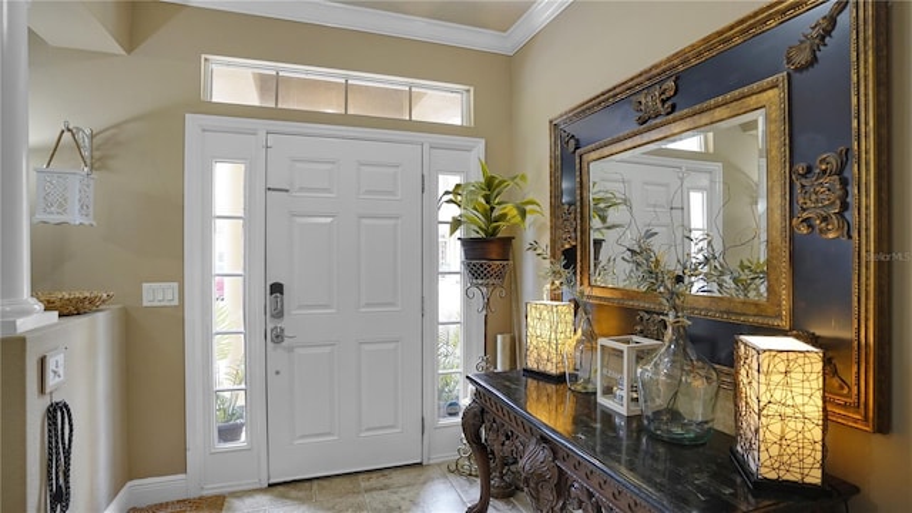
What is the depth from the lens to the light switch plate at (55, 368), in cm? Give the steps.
Edges: (51, 351), (50, 393)
True span parallel to the image plane ≈ 15.2 cm
Span in the image = √((51 - 50)² + (393 - 351)²) = 42 px
Focal length ≈ 440 px
Depth = focal length · true span / span in the image = 440 · 15.2 / 42 = 159.2 cm
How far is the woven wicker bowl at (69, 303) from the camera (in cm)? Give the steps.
Edges: (35, 297), (113, 297)
True span parallel to the image plane ≈ 33.9 cm
Span in the image = 113 - 35 = 78 px
Depth = focal length · true span / span in the image = 440 · 33.9 / 78 = 191.2 cm
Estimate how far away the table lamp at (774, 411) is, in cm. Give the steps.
Edges: (780, 336), (779, 481)
True span parallel to the image plane ≈ 33.6 cm
Span in the image = √((780 - 779)² + (481 - 336)²) = 145 px
Depth = focal length · true span / span in the image = 440 · 33.6 / 145 = 102.0 cm
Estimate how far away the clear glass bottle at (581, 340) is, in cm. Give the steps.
Edges: (580, 299), (580, 392)
True span parallel to the image plane ≈ 38.5 cm
Span in the image = 392 - 299 = 93 px
Depth = focal length · true span / span in the image = 440 · 38.5 / 93 = 182.2 cm
